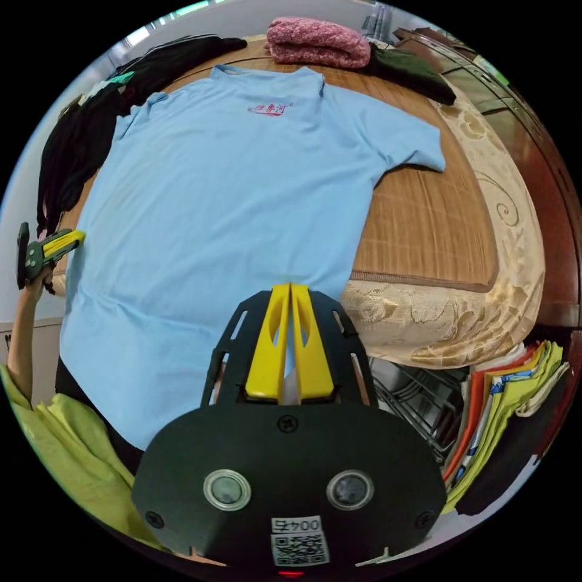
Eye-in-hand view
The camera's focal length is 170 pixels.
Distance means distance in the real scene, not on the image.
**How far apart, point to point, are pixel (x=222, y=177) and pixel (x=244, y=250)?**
~104 mm

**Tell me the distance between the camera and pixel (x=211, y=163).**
~168 mm

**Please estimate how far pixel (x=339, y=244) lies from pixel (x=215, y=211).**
~141 mm

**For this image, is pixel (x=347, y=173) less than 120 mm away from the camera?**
no

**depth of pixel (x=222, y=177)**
~167 mm

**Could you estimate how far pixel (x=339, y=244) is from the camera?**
~162 mm

